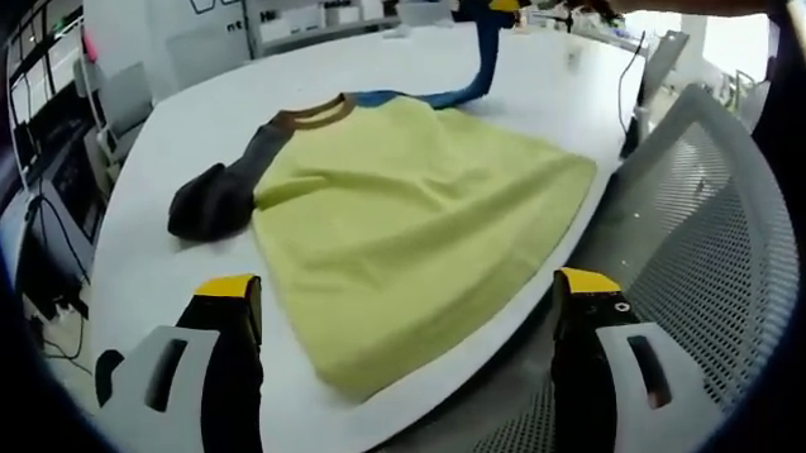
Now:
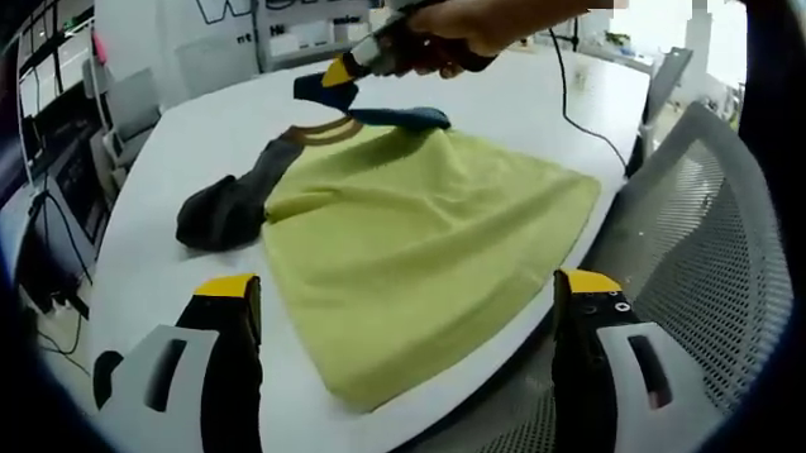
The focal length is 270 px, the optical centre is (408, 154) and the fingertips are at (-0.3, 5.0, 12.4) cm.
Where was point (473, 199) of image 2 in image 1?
[465, 180]
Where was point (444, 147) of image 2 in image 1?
[435, 127]
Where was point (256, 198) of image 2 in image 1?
[245, 185]
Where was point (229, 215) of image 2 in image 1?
[219, 204]
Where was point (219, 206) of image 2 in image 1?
[209, 196]
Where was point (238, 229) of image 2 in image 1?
[228, 218]
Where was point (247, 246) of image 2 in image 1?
[237, 234]
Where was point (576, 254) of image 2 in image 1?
[572, 236]
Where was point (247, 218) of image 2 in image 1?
[237, 206]
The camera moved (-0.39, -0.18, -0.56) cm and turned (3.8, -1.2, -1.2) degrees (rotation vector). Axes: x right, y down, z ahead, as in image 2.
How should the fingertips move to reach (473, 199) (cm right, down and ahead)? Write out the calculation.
Match in image 1: (465, 180)
Lens distortion: small
With the camera's turn undone = (465, 180) rotated by (-3.8, 1.2, 1.2) degrees = (471, 200)
Disparity in x = 471 - 473 = -2 px, too small to triangulate
Estimated depth ≈ 28.2 cm
Right of the camera ≈ 7.0 cm
Down from the camera ≈ 4.9 cm
From the fingertips = (right, down, depth) - fingertips = (7.0, 4.9, 28.2) - (-0.3, 5.0, 12.4) = (7.3, -0.1, 15.8) cm
Is that point where the fingertips would close? no
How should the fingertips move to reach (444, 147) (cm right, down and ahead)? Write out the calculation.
Match in image 1: (435, 127)
Lens distortion: small
With the camera's turn undone = (435, 127) rotated by (-3.8, 1.2, 1.2) degrees = (441, 146)
Disparity in x = 441 - 444 = -3 px, too small to triangulate
Estimated depth ≈ 37.0 cm
Right of the camera = (x - centre x) × depth / focal length = (444 - 408) × 37.0 / 270 = 4.9 cm
Down from the camera = (y - centre y) × depth / focal length = (147 - 154) × 37.0 / 270 = -1.0 cm
From the fingertips = (right, down, depth) - fingertips = (4.9, -1.0, 37.0) - (-0.3, 5.0, 12.4) = (5.2, -6.0, 24.6) cm
Is that point where the fingertips would close? no
